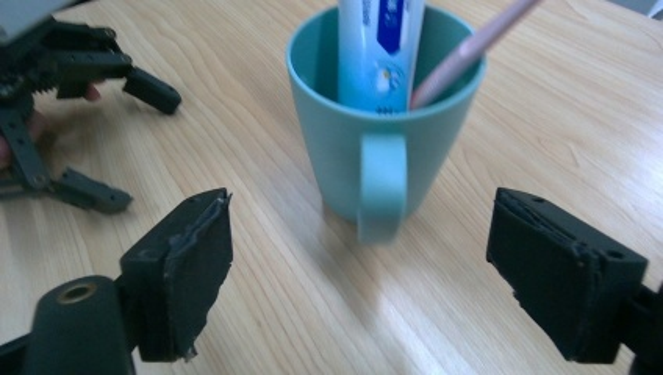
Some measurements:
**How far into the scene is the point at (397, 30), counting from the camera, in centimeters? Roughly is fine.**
15

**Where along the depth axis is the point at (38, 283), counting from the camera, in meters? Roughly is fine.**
0.20

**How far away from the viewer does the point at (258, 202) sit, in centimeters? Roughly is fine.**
23

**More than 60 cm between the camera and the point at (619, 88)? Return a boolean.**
false

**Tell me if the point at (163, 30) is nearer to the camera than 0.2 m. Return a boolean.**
false

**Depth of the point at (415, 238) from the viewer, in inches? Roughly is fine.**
8

